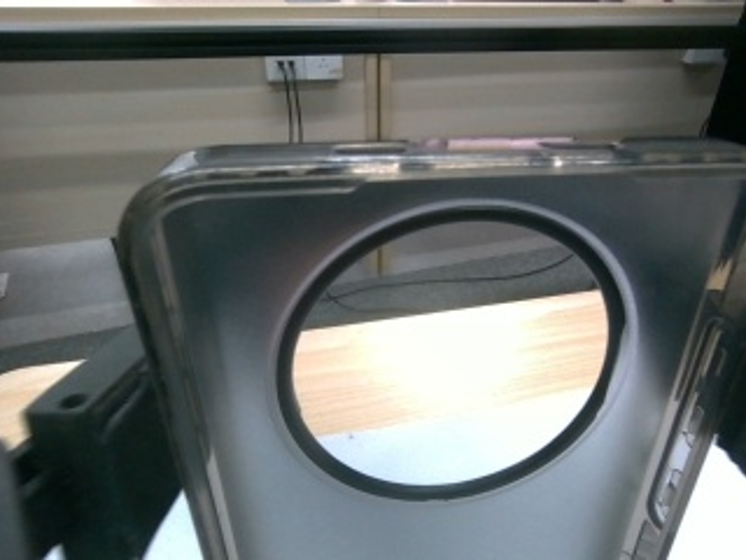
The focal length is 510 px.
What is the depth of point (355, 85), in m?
1.19
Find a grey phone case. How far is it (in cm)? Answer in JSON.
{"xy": [674, 211], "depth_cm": 6.0}
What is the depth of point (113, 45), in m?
0.71
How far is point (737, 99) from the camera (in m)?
1.10
